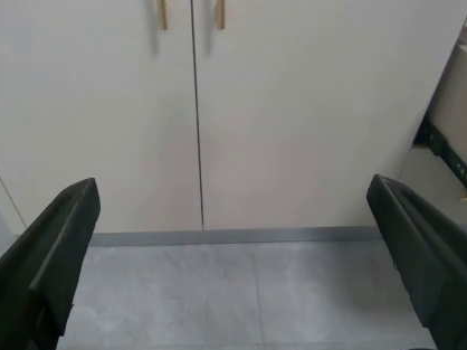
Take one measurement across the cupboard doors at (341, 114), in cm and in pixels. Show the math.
Actual span ≈ 41.5 cm
Endpoints: (198, 114), (422, 114)
Apparent span = 422 - 198 = 224 px
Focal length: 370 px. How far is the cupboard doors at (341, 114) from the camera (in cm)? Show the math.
Depth = focal length · actual span / apparent span = 370 · 41.5 / 224 = 68.5 cm
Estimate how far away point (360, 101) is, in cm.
64.7
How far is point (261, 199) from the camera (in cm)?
81.9
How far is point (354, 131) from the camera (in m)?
0.693
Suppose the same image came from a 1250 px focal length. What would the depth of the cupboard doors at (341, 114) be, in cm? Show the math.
Depth = focal length · actual span / apparent span = 1250 · 41.5 / 224 = 231.6 cm
